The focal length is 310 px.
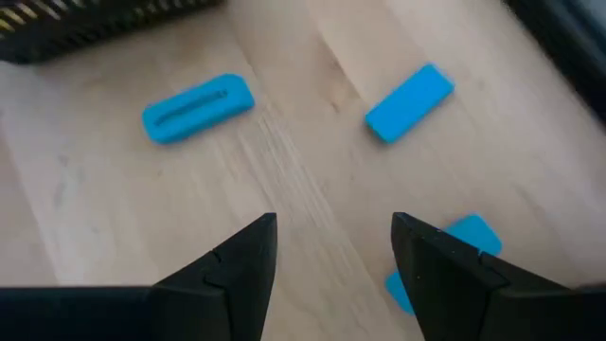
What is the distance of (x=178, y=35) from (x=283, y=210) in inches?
4.95

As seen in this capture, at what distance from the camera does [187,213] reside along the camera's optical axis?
0.165 m

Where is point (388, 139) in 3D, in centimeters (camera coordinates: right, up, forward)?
(4.4, 1.7, 16.4)

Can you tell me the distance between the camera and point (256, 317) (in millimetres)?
79

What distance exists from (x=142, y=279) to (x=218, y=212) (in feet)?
0.166

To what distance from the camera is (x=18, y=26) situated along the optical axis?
0.157m

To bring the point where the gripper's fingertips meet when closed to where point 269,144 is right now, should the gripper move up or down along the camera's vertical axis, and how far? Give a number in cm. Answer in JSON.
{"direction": "up", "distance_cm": 3.4}

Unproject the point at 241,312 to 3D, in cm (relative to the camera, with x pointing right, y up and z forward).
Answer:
(-1.4, -3.1, 6.7)

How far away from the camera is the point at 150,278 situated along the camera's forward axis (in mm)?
157

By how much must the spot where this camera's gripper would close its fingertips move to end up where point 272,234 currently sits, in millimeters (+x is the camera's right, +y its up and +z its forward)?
(-20, 0, -16)

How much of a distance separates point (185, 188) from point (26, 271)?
89 mm

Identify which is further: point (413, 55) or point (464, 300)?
point (413, 55)

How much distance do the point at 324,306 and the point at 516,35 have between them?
0.644 feet

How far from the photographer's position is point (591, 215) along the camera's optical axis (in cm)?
16.4

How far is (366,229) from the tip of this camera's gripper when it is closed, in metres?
0.059

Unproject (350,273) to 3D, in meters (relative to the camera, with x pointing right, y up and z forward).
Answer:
(0.023, -0.052, 0.158)

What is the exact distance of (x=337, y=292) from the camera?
156 mm

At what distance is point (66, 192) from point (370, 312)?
17.4 centimetres

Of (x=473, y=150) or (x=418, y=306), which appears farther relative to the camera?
(x=473, y=150)

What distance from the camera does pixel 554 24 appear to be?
17.6 centimetres

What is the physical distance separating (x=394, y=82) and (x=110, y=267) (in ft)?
0.608

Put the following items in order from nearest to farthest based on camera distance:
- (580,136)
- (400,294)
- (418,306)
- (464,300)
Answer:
(464,300)
(418,306)
(400,294)
(580,136)

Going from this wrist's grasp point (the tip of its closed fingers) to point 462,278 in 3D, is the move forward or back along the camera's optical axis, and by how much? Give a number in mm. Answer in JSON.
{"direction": "back", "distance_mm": 42}

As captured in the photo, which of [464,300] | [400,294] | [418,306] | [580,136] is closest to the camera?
[464,300]

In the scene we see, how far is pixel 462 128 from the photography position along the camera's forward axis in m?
0.175

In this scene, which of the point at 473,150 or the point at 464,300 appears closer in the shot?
the point at 464,300

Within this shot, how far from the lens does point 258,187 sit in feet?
0.550
